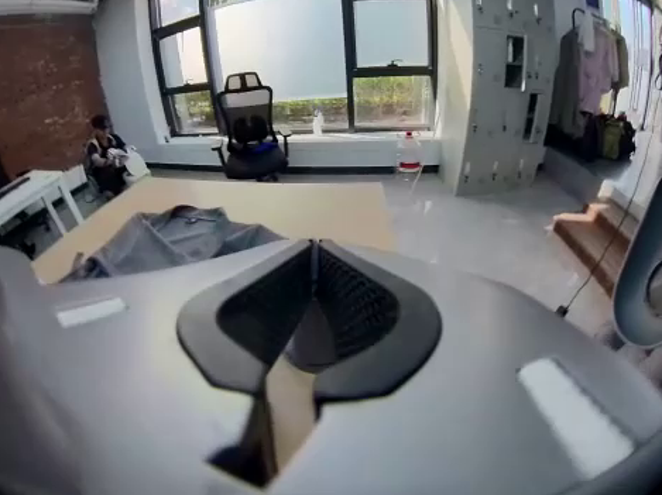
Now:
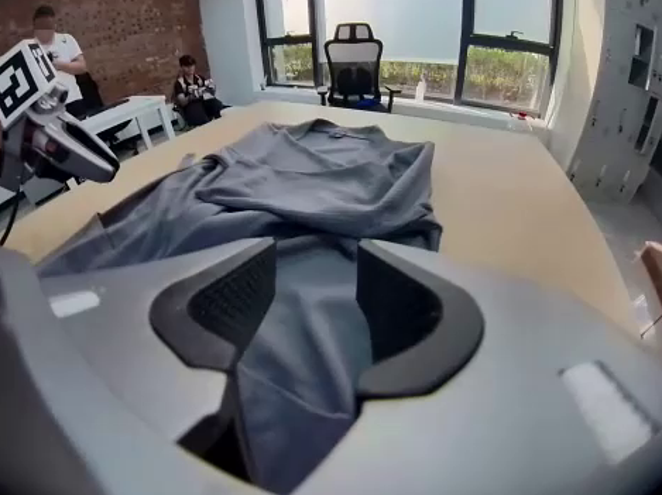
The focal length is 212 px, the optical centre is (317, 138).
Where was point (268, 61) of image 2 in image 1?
[171, 111]
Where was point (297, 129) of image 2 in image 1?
[160, 217]
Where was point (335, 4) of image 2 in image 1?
[228, 52]
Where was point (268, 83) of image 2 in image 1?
[173, 134]
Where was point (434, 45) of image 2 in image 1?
[322, 83]
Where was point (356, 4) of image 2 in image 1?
[247, 51]
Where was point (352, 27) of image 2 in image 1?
[241, 76]
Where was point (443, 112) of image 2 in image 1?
[338, 143]
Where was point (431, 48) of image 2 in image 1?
[320, 85]
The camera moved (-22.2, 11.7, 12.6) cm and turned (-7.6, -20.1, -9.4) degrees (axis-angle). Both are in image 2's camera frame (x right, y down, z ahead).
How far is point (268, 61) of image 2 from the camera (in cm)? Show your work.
Same point in image 1: (171, 111)
Lens distortion: too large to triangulate
Estimated depth ≈ 300.3 cm
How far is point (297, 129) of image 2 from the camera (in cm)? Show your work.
Same point in image 1: (160, 217)
Lens distortion: too large to triangulate
Estimated depth ≈ 54.4 cm
